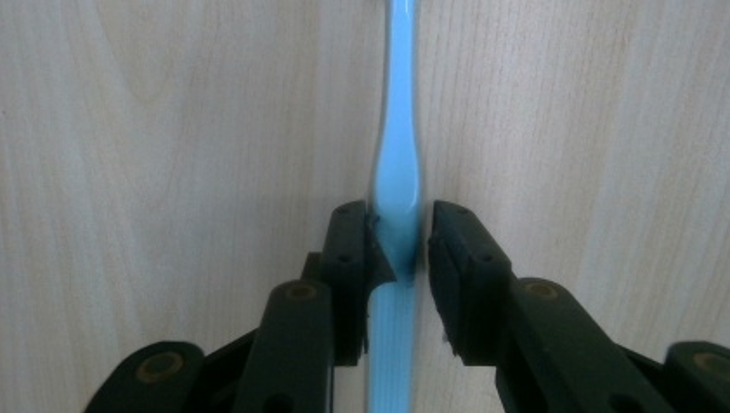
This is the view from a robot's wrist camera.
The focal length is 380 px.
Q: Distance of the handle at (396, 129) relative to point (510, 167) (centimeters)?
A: About 3.6cm
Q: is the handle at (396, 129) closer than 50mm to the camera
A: No
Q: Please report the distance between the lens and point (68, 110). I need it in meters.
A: About 0.110m
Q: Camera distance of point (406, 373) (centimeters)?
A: About 10.3cm
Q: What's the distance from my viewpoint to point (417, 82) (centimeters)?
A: About 10.5cm
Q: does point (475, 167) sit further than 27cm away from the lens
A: No
